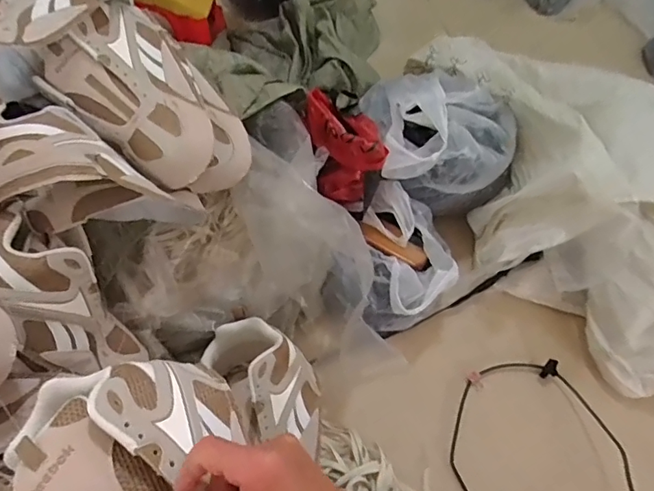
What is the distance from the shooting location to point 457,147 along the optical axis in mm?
753

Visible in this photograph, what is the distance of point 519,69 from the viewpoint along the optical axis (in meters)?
0.893

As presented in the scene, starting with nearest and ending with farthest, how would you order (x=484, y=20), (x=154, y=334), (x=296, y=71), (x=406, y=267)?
(x=154, y=334), (x=406, y=267), (x=296, y=71), (x=484, y=20)

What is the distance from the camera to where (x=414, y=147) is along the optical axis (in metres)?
0.782

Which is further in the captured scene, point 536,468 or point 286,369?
point 536,468

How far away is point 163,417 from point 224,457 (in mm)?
70

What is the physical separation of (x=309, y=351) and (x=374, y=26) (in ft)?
2.628

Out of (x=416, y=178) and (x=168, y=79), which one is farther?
(x=416, y=178)

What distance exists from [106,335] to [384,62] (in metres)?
0.977

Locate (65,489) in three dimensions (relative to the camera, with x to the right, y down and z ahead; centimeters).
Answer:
(-16.1, 15.0, 29.2)

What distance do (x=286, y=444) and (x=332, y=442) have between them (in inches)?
14.13

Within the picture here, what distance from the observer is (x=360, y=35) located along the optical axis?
3.729ft

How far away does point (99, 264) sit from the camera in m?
0.620

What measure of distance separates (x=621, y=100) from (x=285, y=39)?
0.599 m

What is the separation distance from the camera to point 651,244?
2.429ft

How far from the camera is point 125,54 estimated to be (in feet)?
1.796

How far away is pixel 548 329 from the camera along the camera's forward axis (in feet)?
2.658

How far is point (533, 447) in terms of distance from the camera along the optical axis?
741 mm

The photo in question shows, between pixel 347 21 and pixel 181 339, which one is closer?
pixel 181 339

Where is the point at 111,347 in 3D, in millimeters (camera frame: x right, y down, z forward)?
(-256, 121, 565)

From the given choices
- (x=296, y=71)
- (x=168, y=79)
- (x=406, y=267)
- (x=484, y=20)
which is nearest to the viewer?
(x=168, y=79)

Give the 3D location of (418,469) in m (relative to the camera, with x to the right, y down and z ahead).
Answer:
(0.126, 0.310, 0.683)

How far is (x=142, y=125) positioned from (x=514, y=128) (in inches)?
25.30
